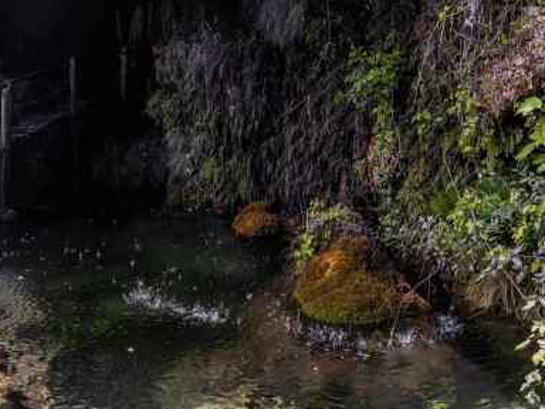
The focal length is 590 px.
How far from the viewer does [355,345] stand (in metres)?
5.92

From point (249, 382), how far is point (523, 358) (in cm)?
241

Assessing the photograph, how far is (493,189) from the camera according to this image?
17.9 ft

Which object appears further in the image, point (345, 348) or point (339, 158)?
point (339, 158)

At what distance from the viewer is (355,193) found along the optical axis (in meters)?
7.92

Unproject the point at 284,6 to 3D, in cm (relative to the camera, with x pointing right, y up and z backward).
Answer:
(18, 314, -979)

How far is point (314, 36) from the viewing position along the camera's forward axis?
9.09 metres

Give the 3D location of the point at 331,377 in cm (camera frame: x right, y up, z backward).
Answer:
(53, -158, -536)

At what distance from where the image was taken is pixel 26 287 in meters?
7.60

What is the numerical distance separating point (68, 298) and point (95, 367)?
1988 millimetres

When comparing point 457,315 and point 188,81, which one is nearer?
point 457,315

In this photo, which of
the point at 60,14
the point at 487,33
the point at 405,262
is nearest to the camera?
the point at 487,33

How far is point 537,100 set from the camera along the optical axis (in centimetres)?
435

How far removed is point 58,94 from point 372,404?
536 inches

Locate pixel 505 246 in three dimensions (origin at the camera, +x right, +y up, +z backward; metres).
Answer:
(2.01, -0.37, -5.24)

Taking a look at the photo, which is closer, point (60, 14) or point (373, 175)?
point (373, 175)

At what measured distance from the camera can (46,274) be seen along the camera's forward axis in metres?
8.11

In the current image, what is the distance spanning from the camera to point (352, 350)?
586 centimetres

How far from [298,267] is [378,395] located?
2900 millimetres

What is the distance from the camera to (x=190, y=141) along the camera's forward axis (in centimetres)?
1179

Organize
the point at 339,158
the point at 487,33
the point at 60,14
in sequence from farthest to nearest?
1. the point at 60,14
2. the point at 339,158
3. the point at 487,33

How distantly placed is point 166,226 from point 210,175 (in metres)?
1.36

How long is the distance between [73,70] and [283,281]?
9.80m
